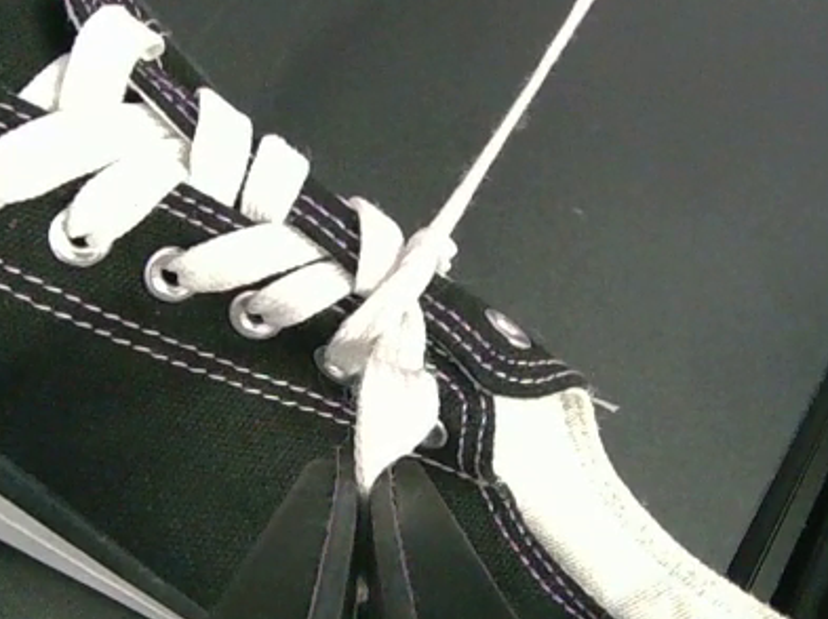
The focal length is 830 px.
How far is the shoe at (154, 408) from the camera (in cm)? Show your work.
Real span ≈ 7.5 cm
Endpoints: (35, 557), (328, 192)
Span in the image = √((328 - 35)² + (557 - 192)²) = 468 px
Depth = focal length · real span / span in the image = 830 · 7.5 / 468 = 13.3 cm
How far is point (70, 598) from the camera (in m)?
0.147
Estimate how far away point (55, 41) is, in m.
0.139
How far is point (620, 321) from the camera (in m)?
0.247
